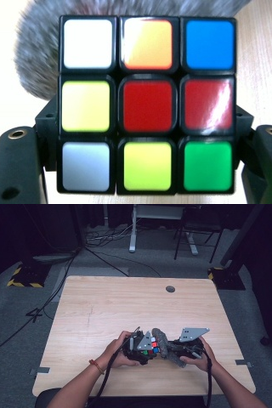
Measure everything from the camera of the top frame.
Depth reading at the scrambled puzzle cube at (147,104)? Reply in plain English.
The camera is separated from the scrambled puzzle cube at (147,104) by 0.065 m.
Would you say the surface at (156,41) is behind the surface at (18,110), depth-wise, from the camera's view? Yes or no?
no
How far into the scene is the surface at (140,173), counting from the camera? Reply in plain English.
In this image, the depth of the surface at (140,173) is roughly 0.064 m.
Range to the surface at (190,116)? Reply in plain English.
The distance between the lens and the surface at (190,116) is 0.066 m.
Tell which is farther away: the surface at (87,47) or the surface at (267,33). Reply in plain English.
Seen from the camera, of the surface at (87,47) and the surface at (267,33) the further one is the surface at (267,33).
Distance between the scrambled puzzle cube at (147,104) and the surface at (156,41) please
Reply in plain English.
Between the scrambled puzzle cube at (147,104) and the surface at (156,41), the distance is 0.022 m.
